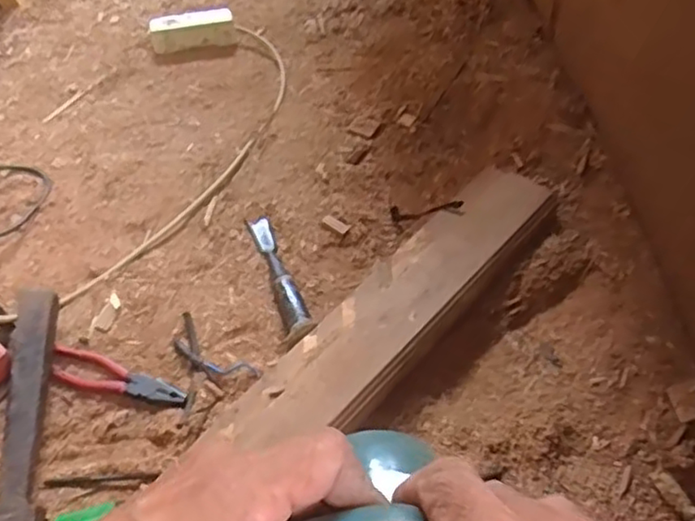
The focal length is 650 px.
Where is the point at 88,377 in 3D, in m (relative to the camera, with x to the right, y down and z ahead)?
(-0.333, 0.150, 0.836)

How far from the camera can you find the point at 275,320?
85.7cm

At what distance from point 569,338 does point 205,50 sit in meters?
0.894

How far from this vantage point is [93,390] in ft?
2.653

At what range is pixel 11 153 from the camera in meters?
1.094

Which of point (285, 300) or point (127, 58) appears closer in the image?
point (285, 300)

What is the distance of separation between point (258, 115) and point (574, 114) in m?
0.521

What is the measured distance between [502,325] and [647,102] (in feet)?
1.079

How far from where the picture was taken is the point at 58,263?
3.093 feet

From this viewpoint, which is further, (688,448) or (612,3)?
(612,3)

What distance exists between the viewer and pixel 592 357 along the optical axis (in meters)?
0.785

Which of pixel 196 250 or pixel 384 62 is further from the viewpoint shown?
pixel 384 62

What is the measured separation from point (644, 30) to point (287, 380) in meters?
0.617

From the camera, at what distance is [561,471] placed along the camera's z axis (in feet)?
2.390

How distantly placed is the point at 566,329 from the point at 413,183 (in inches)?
13.05

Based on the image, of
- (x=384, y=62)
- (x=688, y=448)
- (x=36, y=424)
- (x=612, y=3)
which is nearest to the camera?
(x=688, y=448)

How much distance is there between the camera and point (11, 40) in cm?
131.1

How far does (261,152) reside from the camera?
1.073 metres

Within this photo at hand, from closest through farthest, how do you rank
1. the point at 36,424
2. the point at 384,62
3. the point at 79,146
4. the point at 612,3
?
the point at 36,424 → the point at 612,3 → the point at 79,146 → the point at 384,62

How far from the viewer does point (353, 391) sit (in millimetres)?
747

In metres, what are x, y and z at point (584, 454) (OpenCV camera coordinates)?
(0.266, 0.217, 0.732)

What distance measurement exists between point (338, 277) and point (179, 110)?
47.9cm

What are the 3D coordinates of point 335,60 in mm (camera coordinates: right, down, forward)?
(-23, -388, 1263)
